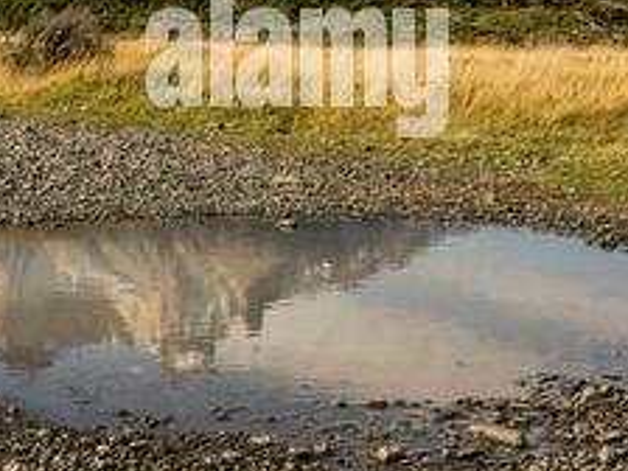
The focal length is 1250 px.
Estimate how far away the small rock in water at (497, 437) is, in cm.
823.4
